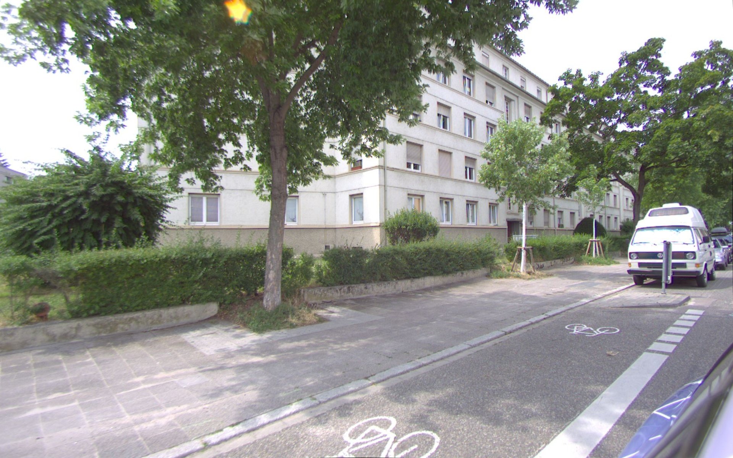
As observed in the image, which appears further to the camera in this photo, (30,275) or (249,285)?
(249,285)

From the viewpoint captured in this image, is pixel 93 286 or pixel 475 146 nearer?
pixel 93 286

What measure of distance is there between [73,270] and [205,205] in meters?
15.9

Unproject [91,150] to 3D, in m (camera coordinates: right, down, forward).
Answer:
(-6.12, -1.61, 8.57)

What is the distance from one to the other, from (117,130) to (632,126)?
3108 cm

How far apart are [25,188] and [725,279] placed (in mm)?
20222

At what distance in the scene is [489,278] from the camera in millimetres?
13138

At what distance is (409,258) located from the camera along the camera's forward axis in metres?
11.2

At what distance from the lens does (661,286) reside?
11545 mm

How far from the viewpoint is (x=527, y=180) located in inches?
554

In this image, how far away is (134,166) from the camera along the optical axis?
10.2 meters

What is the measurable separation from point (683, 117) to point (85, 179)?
27381 millimetres

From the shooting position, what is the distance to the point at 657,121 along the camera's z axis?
862 inches

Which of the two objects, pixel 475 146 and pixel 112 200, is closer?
pixel 112 200

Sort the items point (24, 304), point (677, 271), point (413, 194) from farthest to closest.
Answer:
point (413, 194) > point (677, 271) > point (24, 304)

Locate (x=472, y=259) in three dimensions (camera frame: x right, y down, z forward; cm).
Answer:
(394, 119, 1342)

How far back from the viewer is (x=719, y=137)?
60.6ft

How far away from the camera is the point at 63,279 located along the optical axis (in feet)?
18.7

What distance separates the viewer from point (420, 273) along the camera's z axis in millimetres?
11227

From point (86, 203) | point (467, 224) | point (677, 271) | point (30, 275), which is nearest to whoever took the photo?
point (30, 275)

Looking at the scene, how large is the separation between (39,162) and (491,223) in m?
26.5

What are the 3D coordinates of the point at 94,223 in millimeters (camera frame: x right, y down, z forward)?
(-6366, -31, 9035)

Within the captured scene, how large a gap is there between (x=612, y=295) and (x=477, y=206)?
58.6 feet
